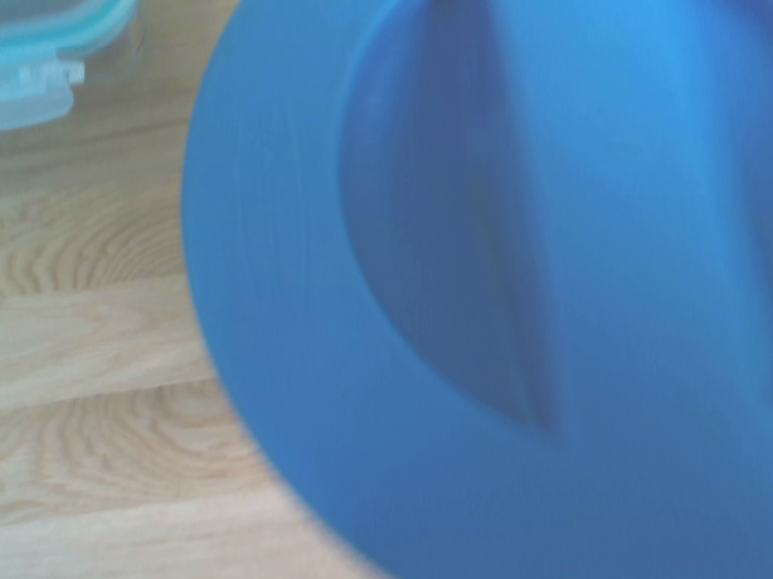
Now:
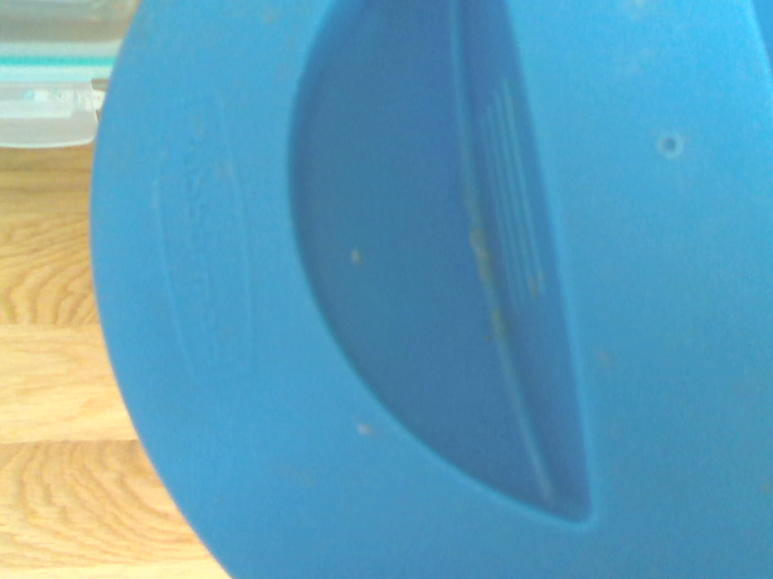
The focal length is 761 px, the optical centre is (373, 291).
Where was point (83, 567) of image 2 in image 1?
[129, 507]
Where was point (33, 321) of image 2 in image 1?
[56, 289]
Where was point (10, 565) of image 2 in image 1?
[64, 512]
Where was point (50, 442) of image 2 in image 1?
[86, 398]
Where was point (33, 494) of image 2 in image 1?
[76, 446]
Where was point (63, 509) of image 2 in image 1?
[104, 457]
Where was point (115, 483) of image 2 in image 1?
[148, 429]
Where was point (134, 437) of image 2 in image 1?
[160, 385]
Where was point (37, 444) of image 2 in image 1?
[74, 401]
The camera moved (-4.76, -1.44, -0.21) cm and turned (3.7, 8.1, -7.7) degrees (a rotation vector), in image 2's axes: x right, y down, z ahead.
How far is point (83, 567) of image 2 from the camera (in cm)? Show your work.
In image 1: (129, 507)
Lens distortion: small
With the camera's turn undone = (129, 507) rotated by (-3.7, -8.1, 7.7) degrees = (-36, 531)
Shift in x = -36 - 83 = -119 px
Pixels from centre = -36 - 373 = -409 px
Depth = (focal length · move right - pixels from centre · move ahead) / shift = (761 · (-4.76) - (-409) · (-0.21)) / (-119) = (-3622.36 - 85.89) / (-119) = -3708.25 / (-119) = 31.2 cm
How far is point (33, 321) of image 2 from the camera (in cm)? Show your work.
In image 1: (56, 289)
Lens distortion: small
With the camera's turn undone = (56, 289) rotated by (-3.7, -8.1, 7.7) degrees = (-79, 287)
Shift in x = -79 - 33 = -112 px
Pixels from centre = -79 - 373 = -452 px
Depth = (focal length · move right - pixels from centre · move ahead) / shift = (761 · (-4.76) - (-452) · (-0.21)) / (-112) = (-3622.36 - 94.92) / (-112) = -3717.28 / (-112) = 33.2 cm
